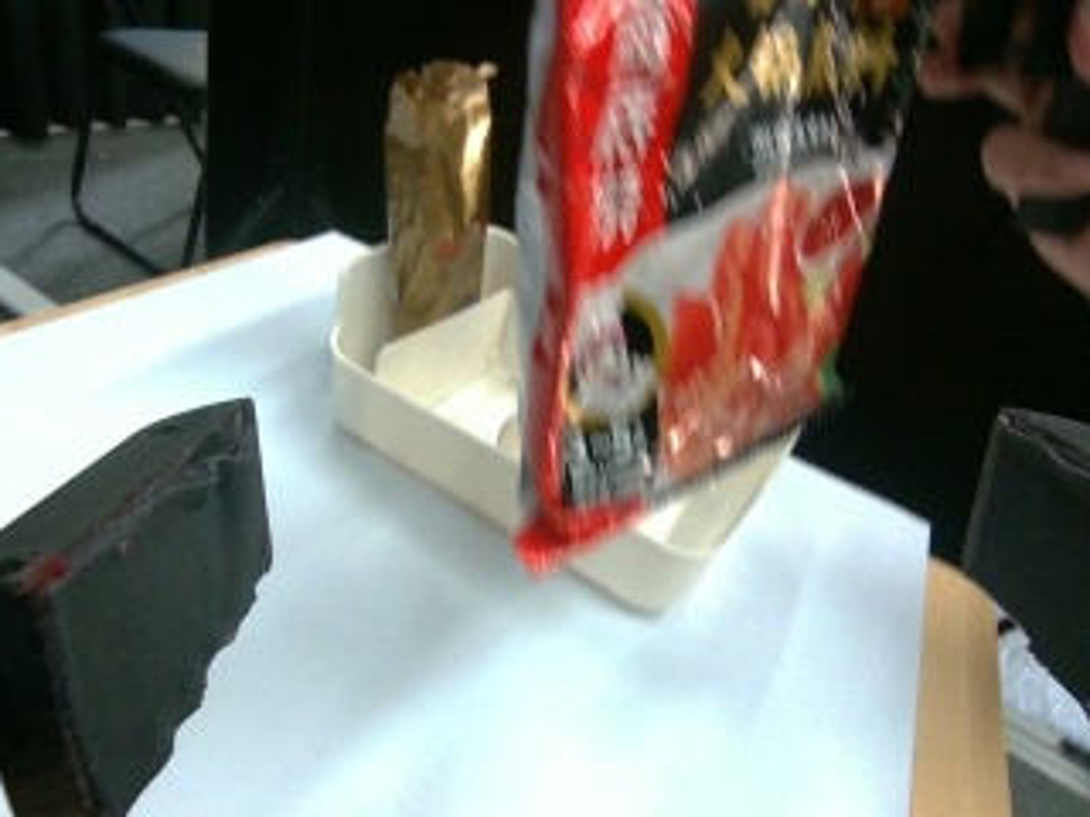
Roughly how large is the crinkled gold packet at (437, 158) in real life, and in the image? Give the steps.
Real span ≈ 13.3 cm
Edge pixels: (429, 323), (442, 61)
Apparent span = √((442 − 429)² + (323 − 61)²) = 262 px
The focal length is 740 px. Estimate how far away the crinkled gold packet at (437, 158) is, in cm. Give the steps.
Distance = focal length × real span / apparent span = 740 × 13.3 / 262 = 37.6 cm
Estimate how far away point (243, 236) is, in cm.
143.6
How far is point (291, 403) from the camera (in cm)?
41.7
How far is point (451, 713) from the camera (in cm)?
28.8
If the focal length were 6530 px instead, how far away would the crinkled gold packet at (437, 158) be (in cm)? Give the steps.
Distance = focal length × real span / apparent span = 6530 × 13.3 / 262 = 331.5 cm
